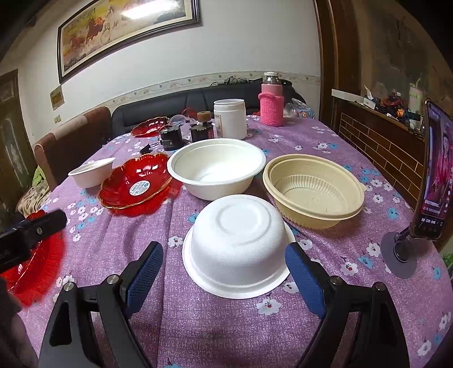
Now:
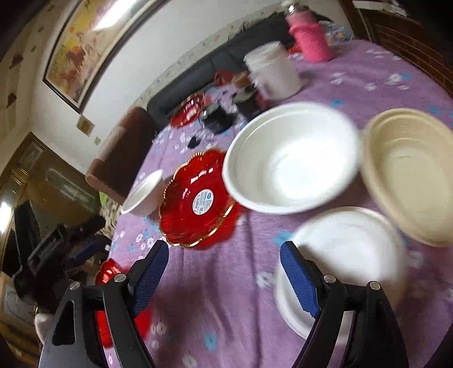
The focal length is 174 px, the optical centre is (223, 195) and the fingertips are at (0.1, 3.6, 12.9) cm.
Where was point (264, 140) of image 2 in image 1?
[202, 156]
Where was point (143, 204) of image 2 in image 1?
[88, 176]
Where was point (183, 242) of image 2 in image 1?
[114, 206]
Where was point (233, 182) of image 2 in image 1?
[172, 169]
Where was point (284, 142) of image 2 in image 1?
[215, 162]
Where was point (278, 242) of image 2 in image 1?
[191, 219]
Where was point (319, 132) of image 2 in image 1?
[242, 159]
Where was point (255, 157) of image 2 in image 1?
[191, 165]
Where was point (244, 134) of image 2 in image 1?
[189, 147]
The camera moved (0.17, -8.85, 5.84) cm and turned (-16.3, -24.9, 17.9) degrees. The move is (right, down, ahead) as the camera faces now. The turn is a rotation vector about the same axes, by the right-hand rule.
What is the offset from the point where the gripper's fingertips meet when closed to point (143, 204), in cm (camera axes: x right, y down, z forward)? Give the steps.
Same point in image 1: (88, 176)
Lens distortion: too large to triangulate
Depth ≈ 30.8 cm
Right of the camera ≈ -15.4 cm
Down from the camera ≈ 1.8 cm
From the fingertips = (right, down, depth) - fingertips = (-15.4, 1.8, 30.8) - (0.1, 3.6, 12.9) = (-15.5, -1.8, 17.9) cm
Between the fingers? no
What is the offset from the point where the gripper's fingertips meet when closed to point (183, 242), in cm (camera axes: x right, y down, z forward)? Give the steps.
Same point in image 1: (114, 206)
Lens distortion: too large to triangulate
Depth ≈ 23.1 cm
Right of the camera ≈ -5.6 cm
Down from the camera ≈ 6.6 cm
From the fingertips = (right, down, depth) - fingertips = (-5.6, 6.6, 23.1) - (0.1, 3.6, 12.9) = (-5.7, 3.0, 10.2) cm
Between the fingers? no
